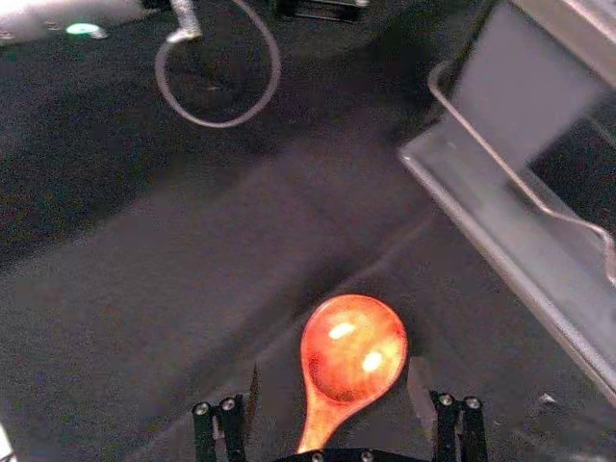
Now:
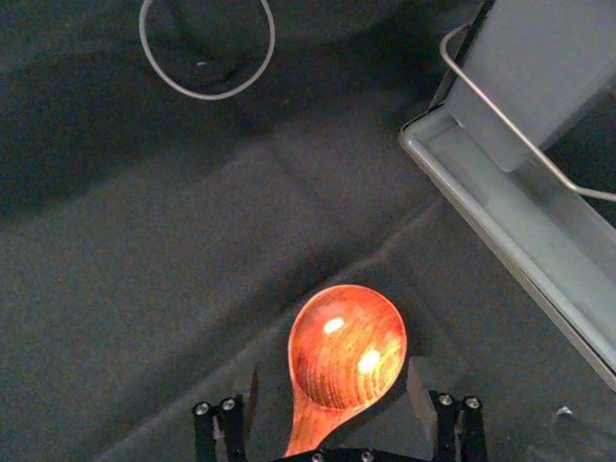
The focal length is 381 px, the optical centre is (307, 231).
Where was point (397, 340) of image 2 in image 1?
[398, 342]
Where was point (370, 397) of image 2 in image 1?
[375, 392]
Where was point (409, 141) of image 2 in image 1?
[406, 157]
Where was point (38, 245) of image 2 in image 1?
[79, 265]
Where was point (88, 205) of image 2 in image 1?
[119, 227]
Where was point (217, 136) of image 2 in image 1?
[230, 157]
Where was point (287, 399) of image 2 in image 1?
[302, 394]
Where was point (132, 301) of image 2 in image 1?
[163, 312]
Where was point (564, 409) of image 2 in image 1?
[548, 398]
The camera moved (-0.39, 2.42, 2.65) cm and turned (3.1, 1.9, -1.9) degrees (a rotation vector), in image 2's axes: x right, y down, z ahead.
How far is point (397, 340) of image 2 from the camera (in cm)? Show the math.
Same point in image 1: (398, 342)
Lens distortion: small
Without the rotation = (398, 342) rotated by (-3.1, -1.9, 1.9) degrees = (382, 367)
Parallax in y = 367 - 340 = 27 px
Pixels from centre = 367 - 231 = 136 px
Depth = (focal length * move down - pixels from centre * move ahead) / parallax = (381 * 2.42 - 136 * 2.65) / 27 = (922.02 - 360.4) / 27 = 561.62 / 27 = 20.8 cm
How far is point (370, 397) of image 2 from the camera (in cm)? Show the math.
Same point in image 1: (375, 392)
Lens distortion: small
Without the rotation = (375, 392) rotated by (-3.1, -1.9, 1.9) degrees = (358, 418)
Parallax in y = 418 - 397 = 21 px
Pixels from centre = 418 - 231 = 187 px
Depth = (focal length * move down - pixels from centre * move ahead) / parallax = (381 * 2.42 - 187 * 2.65) / 21 = (922.02 - 495.55) / 21 = 426.47 / 21 = 20.3 cm
